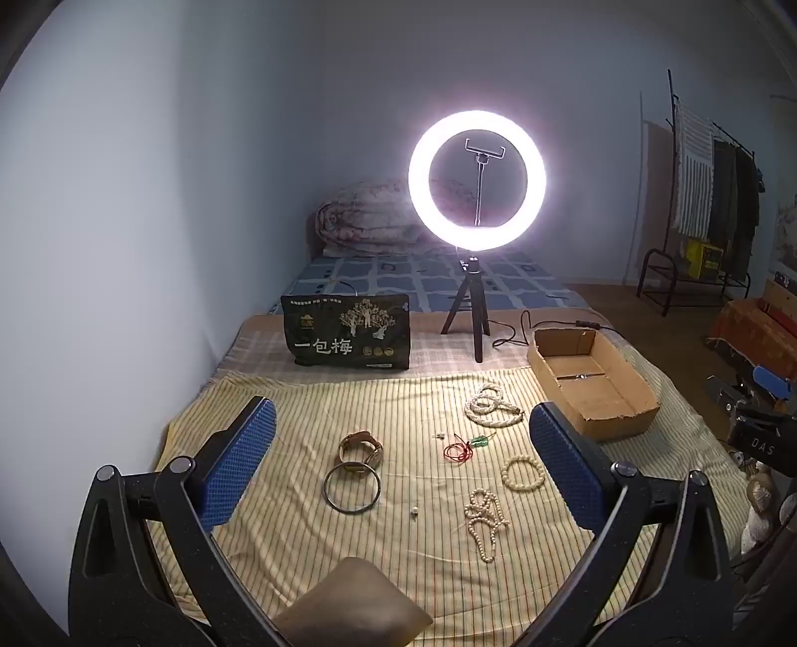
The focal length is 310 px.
Could you estimate how far the tripod at x=471, y=284 is from the camera?
Answer:
59.5 cm
the depth at the cardboard box at x=585, y=376?
Answer:
51.4 cm
what is distance between the cardboard box at x=585, y=376 and the black printed bag at x=328, y=329
Answer:
50.7 cm
